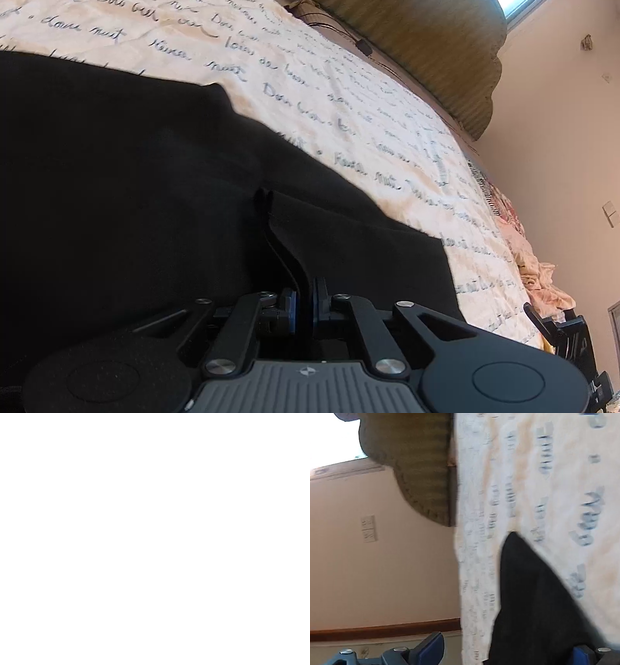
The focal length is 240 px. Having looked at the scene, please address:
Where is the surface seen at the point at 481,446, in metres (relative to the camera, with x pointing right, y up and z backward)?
(0.022, 0.150, -0.378)

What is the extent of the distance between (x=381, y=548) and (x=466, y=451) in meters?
1.185

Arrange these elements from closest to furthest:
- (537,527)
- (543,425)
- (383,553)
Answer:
1. (543,425)
2. (537,527)
3. (383,553)

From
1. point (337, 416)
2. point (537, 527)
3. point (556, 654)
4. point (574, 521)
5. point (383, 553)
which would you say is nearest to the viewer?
point (556, 654)

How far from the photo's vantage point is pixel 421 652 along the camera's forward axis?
0.095 meters

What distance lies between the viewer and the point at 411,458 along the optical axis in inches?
53.10

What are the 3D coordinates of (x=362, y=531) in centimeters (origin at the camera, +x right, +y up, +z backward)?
(-65.9, 6.8, -149.6)

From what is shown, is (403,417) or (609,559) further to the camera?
(403,417)

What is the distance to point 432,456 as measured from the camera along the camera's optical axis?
1358 millimetres

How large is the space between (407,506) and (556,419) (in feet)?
4.550

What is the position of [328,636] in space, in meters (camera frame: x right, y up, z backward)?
(-1.135, -0.713, -1.652)

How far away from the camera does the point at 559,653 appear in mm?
108

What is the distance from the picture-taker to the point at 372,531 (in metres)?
1.506

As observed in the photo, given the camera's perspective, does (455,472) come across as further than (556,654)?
Yes

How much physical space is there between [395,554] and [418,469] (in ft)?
1.842

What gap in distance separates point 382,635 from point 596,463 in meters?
1.905

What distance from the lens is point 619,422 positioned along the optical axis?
3.71 inches

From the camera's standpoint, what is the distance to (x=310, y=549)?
1.482 metres

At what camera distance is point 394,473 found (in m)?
1.395

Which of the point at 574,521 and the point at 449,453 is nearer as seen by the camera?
the point at 574,521

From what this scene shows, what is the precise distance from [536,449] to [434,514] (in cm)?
131.0

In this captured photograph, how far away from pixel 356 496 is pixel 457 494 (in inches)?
24.60

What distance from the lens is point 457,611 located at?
70.70 inches
